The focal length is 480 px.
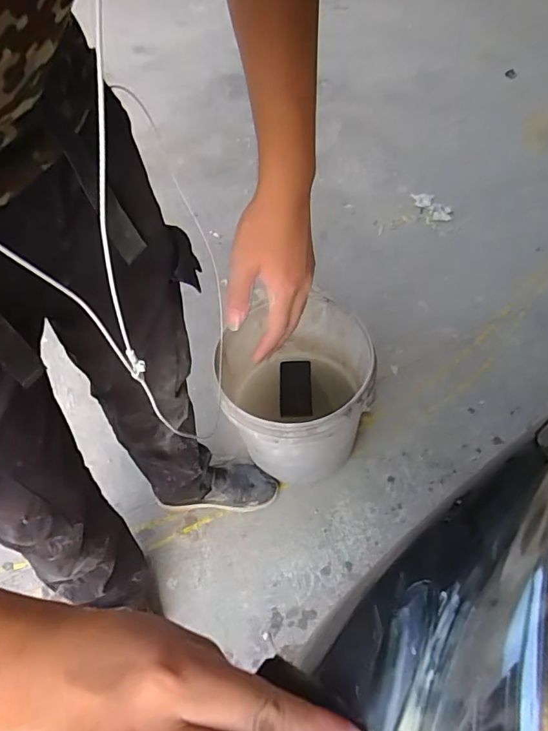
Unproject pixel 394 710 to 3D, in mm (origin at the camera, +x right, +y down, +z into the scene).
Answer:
(51, 147, 195)

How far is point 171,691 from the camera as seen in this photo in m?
0.179

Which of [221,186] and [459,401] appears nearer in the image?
[459,401]

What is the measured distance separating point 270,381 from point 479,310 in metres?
0.636

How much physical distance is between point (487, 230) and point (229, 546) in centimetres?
135.7

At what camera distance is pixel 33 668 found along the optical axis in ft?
0.703

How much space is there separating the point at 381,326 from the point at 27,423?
3.027ft

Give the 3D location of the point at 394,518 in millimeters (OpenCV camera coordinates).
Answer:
(259, 328, 1000)

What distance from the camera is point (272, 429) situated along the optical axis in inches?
31.91

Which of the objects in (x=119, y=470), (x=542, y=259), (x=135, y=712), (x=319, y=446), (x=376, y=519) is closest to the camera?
(x=135, y=712)

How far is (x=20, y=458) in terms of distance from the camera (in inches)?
21.15

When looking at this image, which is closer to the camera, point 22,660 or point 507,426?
point 22,660

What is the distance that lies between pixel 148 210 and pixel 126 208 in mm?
40

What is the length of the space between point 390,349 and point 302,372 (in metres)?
0.294

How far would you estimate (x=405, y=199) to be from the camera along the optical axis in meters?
1.500

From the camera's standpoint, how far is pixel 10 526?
588 millimetres

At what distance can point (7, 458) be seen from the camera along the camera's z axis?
521mm

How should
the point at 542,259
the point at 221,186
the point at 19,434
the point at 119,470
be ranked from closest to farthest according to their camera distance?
1. the point at 19,434
2. the point at 119,470
3. the point at 542,259
4. the point at 221,186

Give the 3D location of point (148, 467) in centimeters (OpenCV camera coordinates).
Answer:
(-24.0, 19.9, 93.3)

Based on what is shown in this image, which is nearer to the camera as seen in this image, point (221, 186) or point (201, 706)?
point (201, 706)

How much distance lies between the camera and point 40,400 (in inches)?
22.26

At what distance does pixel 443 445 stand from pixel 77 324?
2.689ft

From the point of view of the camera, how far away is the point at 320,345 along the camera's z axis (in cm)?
104.2
